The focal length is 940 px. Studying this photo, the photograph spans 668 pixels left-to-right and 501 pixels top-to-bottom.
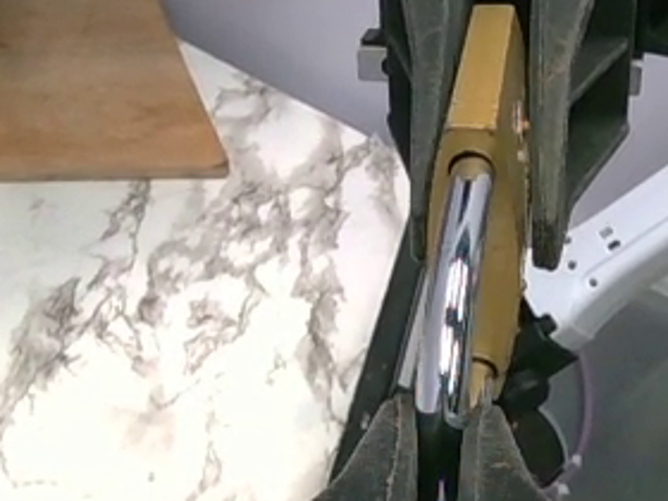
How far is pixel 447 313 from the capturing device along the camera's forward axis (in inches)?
5.48

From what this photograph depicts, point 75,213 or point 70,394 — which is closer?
point 70,394

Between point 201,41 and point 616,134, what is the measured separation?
720 millimetres

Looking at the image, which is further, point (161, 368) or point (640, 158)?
point (640, 158)

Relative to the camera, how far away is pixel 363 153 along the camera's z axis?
2.878 feet

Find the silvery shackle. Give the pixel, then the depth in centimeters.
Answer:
[454, 287], 14.1 centimeters

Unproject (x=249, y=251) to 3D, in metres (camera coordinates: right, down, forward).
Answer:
(-0.063, 0.002, 0.743)

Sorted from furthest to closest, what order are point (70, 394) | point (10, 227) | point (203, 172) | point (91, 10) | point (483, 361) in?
1. point (91, 10)
2. point (203, 172)
3. point (10, 227)
4. point (70, 394)
5. point (483, 361)

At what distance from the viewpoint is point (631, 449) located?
755 mm

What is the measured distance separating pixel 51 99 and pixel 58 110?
0.042ft

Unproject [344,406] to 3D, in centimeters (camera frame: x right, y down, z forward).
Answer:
(0.9, 11.4, 68.1)

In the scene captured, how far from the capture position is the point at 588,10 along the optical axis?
19.6cm

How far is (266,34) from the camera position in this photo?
889mm

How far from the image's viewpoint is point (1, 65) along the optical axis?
75.5 centimetres

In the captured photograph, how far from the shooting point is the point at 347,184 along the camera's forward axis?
838mm

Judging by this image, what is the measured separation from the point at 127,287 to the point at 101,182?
0.319ft

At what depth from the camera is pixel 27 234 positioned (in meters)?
0.679

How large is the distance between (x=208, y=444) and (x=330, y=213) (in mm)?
256
